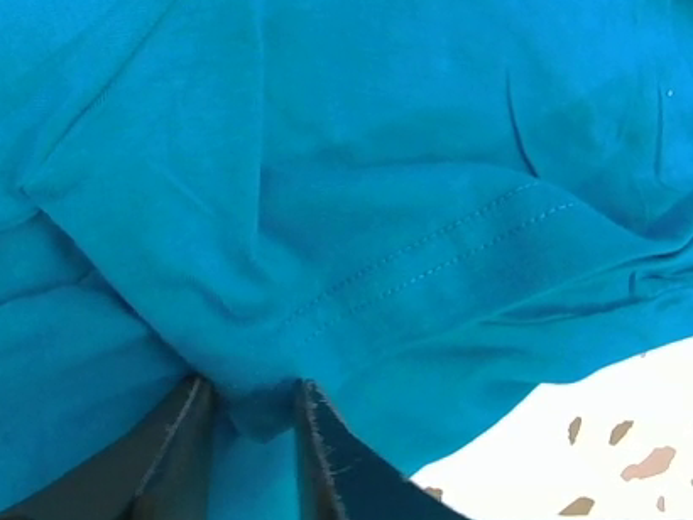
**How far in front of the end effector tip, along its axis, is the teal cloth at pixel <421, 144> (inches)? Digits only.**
2.3

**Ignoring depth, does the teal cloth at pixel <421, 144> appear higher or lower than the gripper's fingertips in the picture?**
higher

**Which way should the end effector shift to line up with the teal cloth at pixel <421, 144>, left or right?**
right

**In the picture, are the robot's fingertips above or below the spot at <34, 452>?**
above

